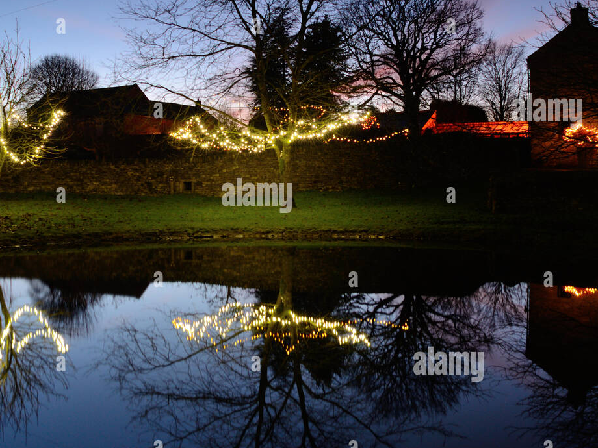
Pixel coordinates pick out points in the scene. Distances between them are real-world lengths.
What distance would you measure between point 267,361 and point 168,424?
56.0 inches

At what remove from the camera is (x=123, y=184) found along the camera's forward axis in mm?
27899

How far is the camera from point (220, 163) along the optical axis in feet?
90.5

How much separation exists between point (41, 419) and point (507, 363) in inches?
166

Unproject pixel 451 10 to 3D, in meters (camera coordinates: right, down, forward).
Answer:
(8.95, -12.66, 32.18)

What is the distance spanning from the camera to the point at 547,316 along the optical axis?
6.90 m

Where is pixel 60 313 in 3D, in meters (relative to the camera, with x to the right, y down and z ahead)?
(-3.19, 1.19, 6.84)

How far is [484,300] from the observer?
777 centimetres

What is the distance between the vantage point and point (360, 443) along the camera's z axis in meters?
3.70

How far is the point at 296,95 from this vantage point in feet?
66.0

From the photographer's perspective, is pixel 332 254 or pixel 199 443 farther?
pixel 332 254

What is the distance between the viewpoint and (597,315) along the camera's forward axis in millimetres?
6832

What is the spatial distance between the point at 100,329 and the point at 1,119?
46.8ft

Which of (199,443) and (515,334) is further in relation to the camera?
(515,334)

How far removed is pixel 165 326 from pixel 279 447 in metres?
3.16

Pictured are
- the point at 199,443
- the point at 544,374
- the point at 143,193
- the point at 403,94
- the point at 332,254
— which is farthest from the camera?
the point at 403,94

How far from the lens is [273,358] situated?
17.2 ft

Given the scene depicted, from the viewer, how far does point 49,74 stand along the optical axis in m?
52.1

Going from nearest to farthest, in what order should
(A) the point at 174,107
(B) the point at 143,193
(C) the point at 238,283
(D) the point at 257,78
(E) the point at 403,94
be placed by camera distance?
(C) the point at 238,283, (D) the point at 257,78, (B) the point at 143,193, (E) the point at 403,94, (A) the point at 174,107

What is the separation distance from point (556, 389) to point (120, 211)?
1787 centimetres

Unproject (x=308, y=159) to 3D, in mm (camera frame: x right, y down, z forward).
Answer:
(453, -3313, 27264)

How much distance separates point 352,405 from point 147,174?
25397 millimetres

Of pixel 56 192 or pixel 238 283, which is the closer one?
pixel 238 283
